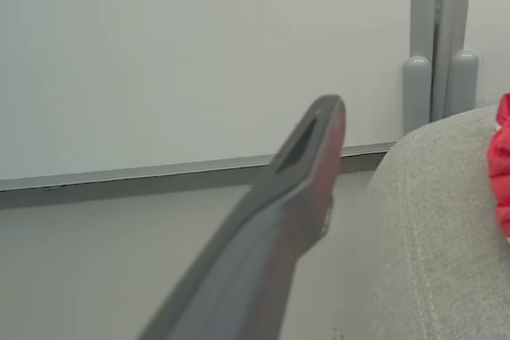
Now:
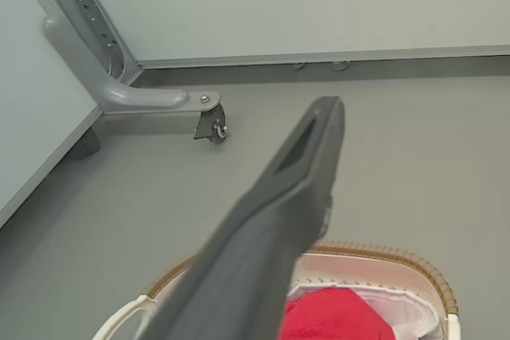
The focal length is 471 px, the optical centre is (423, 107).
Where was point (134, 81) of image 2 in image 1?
out of view
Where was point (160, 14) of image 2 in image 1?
out of view
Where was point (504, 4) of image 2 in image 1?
[245, 114]
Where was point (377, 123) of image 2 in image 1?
[98, 259]
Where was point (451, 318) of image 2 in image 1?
out of view
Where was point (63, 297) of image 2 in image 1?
out of view
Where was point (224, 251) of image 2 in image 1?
on the gripper
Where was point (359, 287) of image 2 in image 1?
out of view
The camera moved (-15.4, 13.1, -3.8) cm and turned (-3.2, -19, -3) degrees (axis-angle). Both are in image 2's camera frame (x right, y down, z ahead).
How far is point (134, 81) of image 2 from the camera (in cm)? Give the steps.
Same point in image 1: out of view, so can't triangulate
Estimated depth ≈ 97.2 cm
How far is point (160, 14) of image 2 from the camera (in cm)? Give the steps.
Same point in image 1: out of view, so can't triangulate
Estimated depth ≈ 86.7 cm
